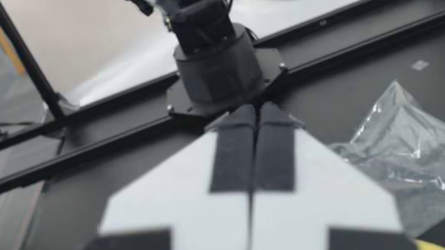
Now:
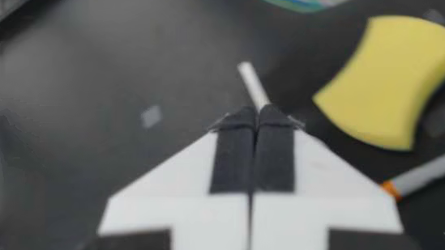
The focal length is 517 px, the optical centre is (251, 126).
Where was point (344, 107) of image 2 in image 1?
out of view
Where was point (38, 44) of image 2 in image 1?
[83, 192]
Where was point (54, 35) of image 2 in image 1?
[101, 187]
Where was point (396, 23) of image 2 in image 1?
[421, 249]
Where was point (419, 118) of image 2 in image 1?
out of view
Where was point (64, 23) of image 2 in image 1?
[113, 179]
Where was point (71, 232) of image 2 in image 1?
out of view
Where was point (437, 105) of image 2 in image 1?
out of view
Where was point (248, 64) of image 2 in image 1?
out of view
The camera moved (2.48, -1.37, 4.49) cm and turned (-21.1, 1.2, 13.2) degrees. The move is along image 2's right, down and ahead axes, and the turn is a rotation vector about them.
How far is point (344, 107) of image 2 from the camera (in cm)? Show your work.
Match in image 1: out of view, so can't triangulate
Depth ≈ 39.5 cm
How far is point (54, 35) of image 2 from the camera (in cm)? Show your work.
Match in image 1: (101, 187)
Lens distortion: small
Corrected for the turn = (101, 187) rotated by (21.1, -1.2, -13.2) degrees = (83, 30)
Parallax in x = 83 − 54 = 29 px
Pixels from centre = 83 − 251 = -168 px
Depth = (focal length × move right − pixels from centre × move ahead) ÷ parallax = (517 × 2.48 − (-168) × 4.49) ÷ 29 = (1282.16 − (-754.32)) ÷ 29 = 2036.48 ÷ 29 = 70.2 cm
